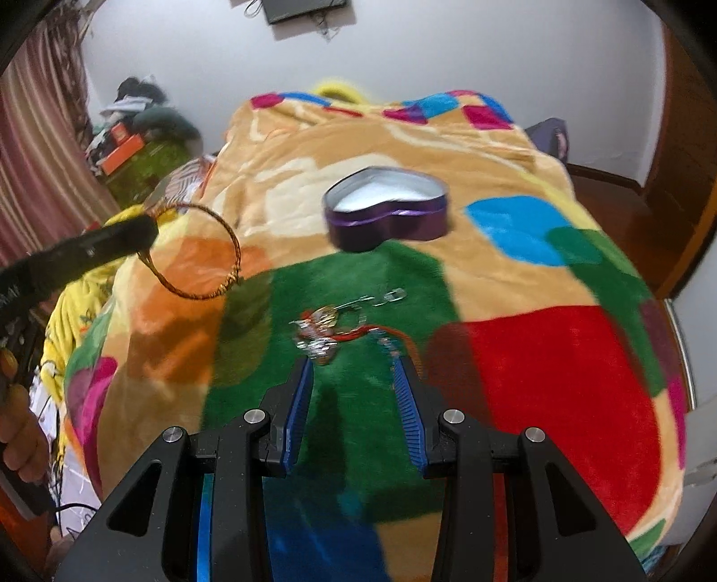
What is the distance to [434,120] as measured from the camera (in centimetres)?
57.4

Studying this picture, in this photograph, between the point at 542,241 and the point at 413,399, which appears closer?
the point at 413,399

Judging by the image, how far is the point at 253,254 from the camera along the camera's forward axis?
230 mm

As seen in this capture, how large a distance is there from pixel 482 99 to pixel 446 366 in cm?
73.6

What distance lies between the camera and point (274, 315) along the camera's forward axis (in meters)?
0.179

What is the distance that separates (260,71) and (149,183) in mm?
818

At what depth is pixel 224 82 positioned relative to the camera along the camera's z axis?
1095 millimetres

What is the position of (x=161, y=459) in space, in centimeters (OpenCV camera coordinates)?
(-5.1, 4.4, 5.2)

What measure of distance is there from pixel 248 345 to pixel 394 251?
4.63 inches

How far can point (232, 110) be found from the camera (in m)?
1.248

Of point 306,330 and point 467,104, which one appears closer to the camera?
point 306,330

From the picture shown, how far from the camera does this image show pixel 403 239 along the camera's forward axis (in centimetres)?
20.7

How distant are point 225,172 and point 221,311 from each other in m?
0.504

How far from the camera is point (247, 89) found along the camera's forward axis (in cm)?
114.1

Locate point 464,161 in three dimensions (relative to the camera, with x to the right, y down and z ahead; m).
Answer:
(0.138, -0.161, 0.283)

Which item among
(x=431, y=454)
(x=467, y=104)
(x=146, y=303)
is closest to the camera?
(x=431, y=454)

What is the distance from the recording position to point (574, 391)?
103 millimetres

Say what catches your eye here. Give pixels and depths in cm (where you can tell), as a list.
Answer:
- woven bangle (197, 250)
- blanket (537, 357): 12.0 cm
